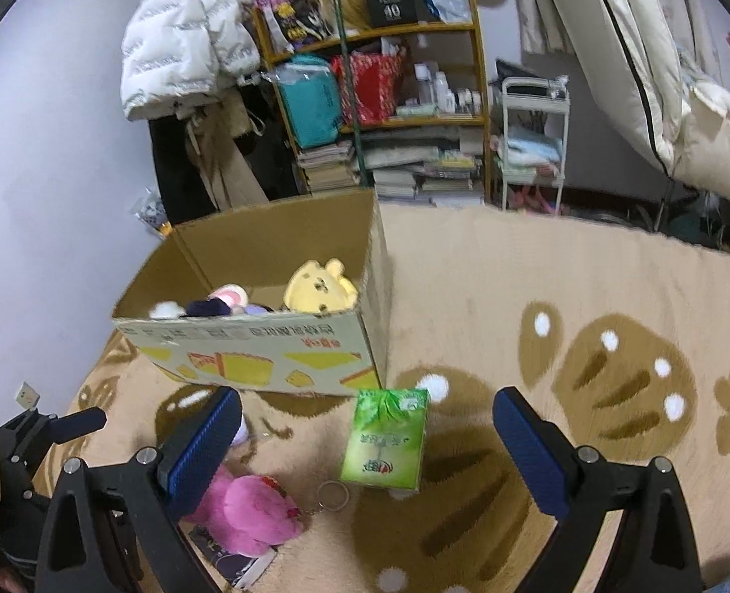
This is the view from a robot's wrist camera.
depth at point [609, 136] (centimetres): 84.3
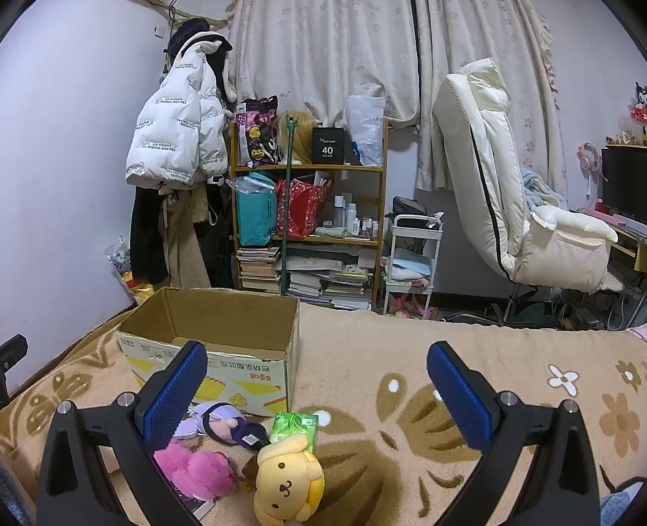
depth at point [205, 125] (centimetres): 89.5
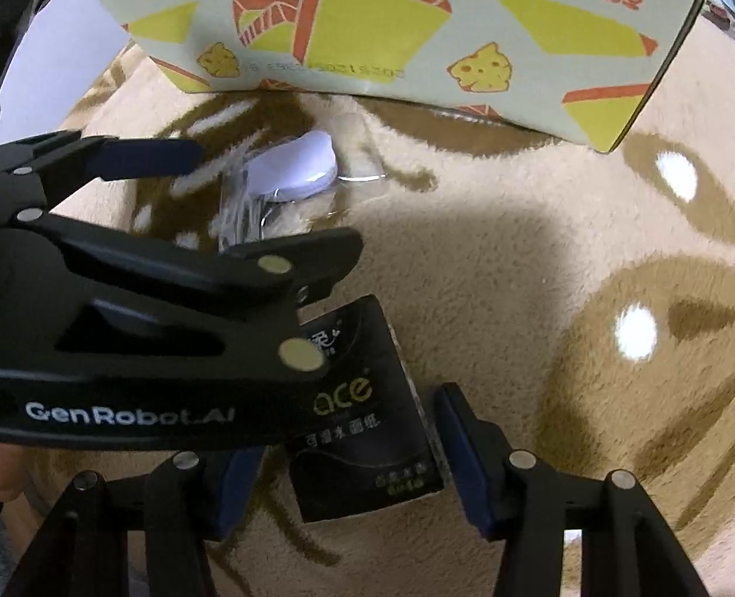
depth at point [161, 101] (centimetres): 18.7
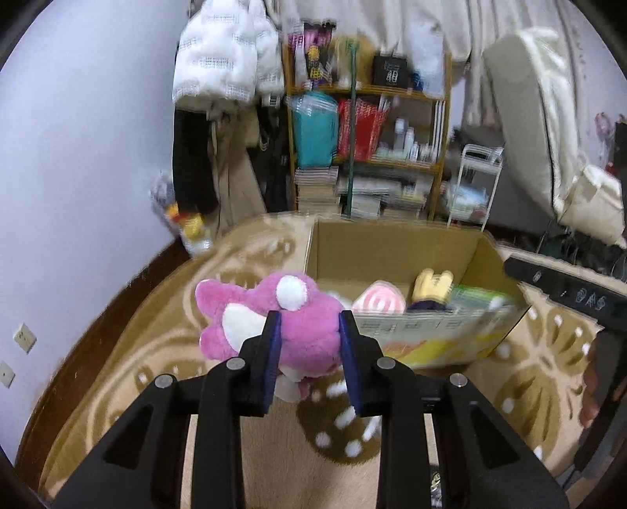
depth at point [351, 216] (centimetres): 114.2
